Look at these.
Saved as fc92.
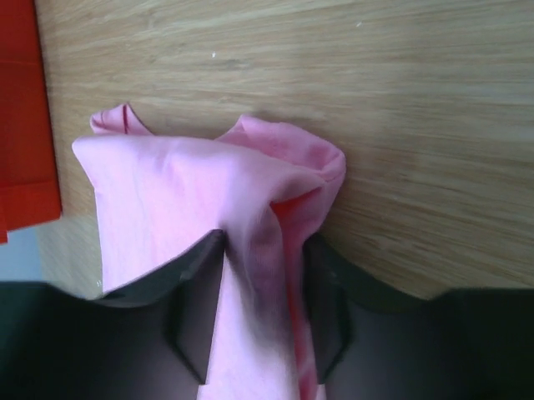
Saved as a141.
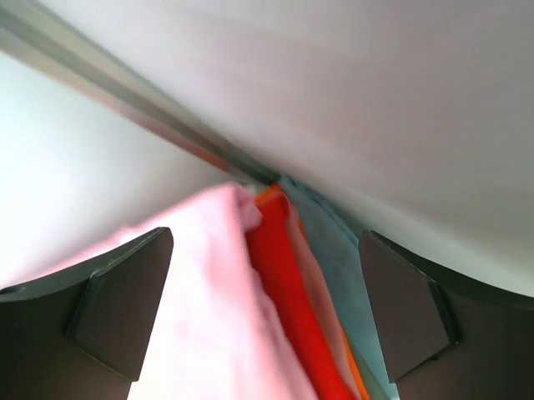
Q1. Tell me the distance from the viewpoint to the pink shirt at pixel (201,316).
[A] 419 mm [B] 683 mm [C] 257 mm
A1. [C] 257 mm

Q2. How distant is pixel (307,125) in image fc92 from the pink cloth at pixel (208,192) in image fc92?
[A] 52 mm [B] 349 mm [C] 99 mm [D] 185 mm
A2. [A] 52 mm

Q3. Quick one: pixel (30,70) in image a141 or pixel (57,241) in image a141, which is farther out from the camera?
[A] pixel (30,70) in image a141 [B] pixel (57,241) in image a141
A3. [B] pixel (57,241) in image a141

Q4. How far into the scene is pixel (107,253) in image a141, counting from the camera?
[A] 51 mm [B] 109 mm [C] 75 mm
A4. [B] 109 mm

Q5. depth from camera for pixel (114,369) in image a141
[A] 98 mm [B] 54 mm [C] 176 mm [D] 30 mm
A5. [A] 98 mm

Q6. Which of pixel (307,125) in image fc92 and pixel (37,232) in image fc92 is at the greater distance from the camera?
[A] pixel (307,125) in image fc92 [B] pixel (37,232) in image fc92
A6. [B] pixel (37,232) in image fc92

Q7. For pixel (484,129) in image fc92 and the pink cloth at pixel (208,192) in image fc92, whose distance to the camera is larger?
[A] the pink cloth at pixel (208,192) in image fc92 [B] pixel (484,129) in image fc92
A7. [A] the pink cloth at pixel (208,192) in image fc92

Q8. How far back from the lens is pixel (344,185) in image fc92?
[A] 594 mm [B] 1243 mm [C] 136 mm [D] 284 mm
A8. [C] 136 mm

